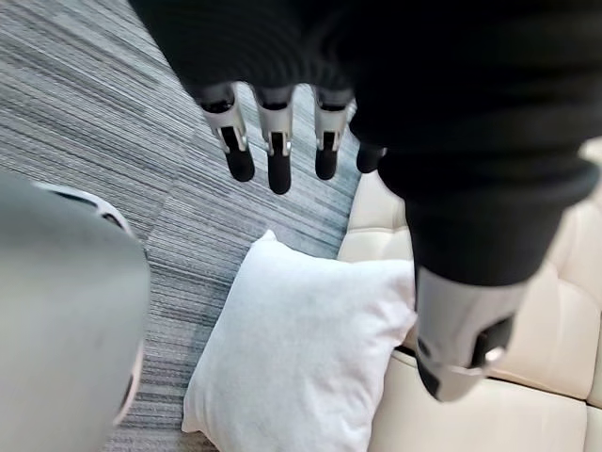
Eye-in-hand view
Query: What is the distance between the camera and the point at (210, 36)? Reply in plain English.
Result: It's about 7.1cm away.
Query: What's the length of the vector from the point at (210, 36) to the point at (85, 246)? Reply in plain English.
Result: Around 13.8cm, point to point.
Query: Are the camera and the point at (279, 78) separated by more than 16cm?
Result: No
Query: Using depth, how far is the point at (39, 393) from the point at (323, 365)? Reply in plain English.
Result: Close to 27.2cm.
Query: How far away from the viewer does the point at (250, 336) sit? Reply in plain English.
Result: The point at (250, 336) sits about 44.2cm away.
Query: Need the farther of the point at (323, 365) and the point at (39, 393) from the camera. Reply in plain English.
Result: The point at (323, 365) is deeper.
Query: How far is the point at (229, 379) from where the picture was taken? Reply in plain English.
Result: The depth is 43.4cm.
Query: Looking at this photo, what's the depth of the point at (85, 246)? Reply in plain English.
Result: Estimated at 15.3cm.
